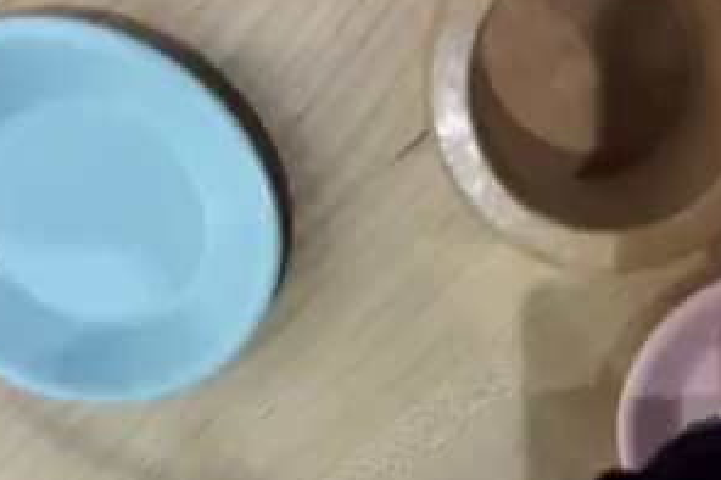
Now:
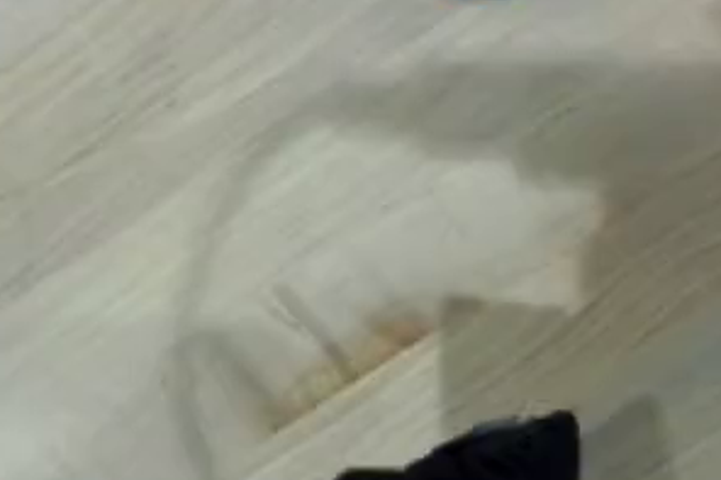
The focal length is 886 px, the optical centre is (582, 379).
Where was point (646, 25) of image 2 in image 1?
[411, 373]
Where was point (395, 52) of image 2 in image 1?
[47, 468]
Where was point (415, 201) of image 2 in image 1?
out of view
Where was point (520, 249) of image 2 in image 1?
out of view
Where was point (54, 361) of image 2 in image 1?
out of view
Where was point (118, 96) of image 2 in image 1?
out of view
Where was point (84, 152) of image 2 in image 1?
out of view
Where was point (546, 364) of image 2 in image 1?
out of view
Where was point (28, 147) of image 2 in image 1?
out of view
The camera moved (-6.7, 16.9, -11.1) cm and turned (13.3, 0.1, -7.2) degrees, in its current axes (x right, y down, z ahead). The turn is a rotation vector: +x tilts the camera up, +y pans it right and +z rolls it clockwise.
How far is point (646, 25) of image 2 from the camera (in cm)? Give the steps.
In image 1: (411, 373)
Lens distortion: small
Corrected for the turn = (411, 373) rotated by (-13.3, -0.1, 7.2) degrees = (394, 559)
Disparity in y = 559 - 25 = 534 px
Pixels from centre = 559 - 379 = 180 px
Depth = (focal length * move down - pixels from centre * move ahead) / disparity = (886 * 16.9 - 180 * (-11.1)) / 534 = (14973.4 - (-1998)) / 534 = 16971.4 / 534 = 31.8 cm
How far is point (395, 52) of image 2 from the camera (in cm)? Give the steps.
In image 1: (47, 468)
Lens distortion: small
Corrected for the turn = (47, 468) rotated by (-13.3, -0.1, 7.2) degrees = (1, 611)
Disparity in y = 611 - 52 = 559 px
Pixels from centre = 611 - 379 = 232 px
Depth = (focal length * move down - pixels from centre * move ahead) / disparity = (886 * 16.9 - 232 * (-11.1)) / 559 = (14973.4 - (-2575.2)) / 559 = 17548.6 / 559 = 31.4 cm
